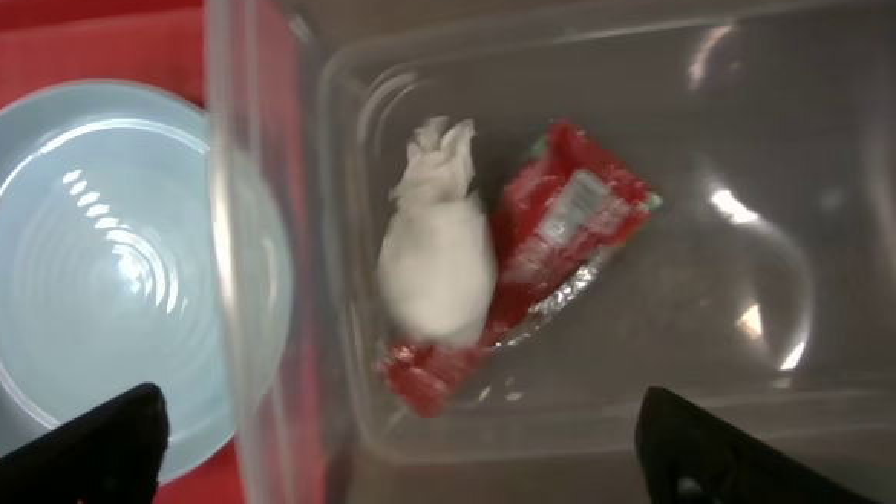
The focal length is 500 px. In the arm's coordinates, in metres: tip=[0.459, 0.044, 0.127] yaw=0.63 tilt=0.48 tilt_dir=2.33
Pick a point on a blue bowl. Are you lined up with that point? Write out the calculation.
Blue bowl: at (66, 311)
Going straight down, the gripper lands at: (418, 331)
Error right in the image ≈ -0.171 m
Error up in the image ≈ 0.000 m
Image right, in the arm's axes = (cos(yaw), sin(yaw)) = (cos(0.63), sin(0.63)) = (0.808, 0.589)
Image up, in the arm's axes = (-sin(yaw), cos(yaw)) = (-0.589, 0.808)
Move = error right * image right + error up * image up = -0.171 * (0.808, 0.589) + 0.000 * (-0.589, 0.808) = (-0.138, -0.101) m
Goal = tip + move = (0.459, 0.044) + (-0.138, -0.101) = (0.321, -0.057) m
Distance to move = sqrt((-0.138)^2 + (-0.101)^2) = 0.171 m
Lined up (within 0.02 m)? 0.171 >= 0.02, so no
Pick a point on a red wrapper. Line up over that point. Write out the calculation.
Red wrapper: at (575, 207)
Going straight down, the gripper lands at: (418, 331)
Error right in the image ≈ 0.065 m
Error up in the image ≈ 0.049 m
Image right, in the arm's axes = (cos(yaw), sin(yaw)) = (cos(0.63), sin(0.63)) = (0.808, 0.589)
Image up, in the arm's axes = (-sin(yaw), cos(yaw)) = (-0.589, 0.808)
Move = error right * image right + error up * image up = 0.065 * (0.808, 0.589) + 0.049 * (-0.589, 0.808) = (0.024, 0.078) m
Goal = tip + move = (0.459, 0.044) + (0.024, 0.078) = (0.483, 0.122) m
Distance to move = sqrt(0.024^2 + 0.078^2) = 0.082 m
Lined up already (within 0.02 m)? 0.082 >= 0.02, so no
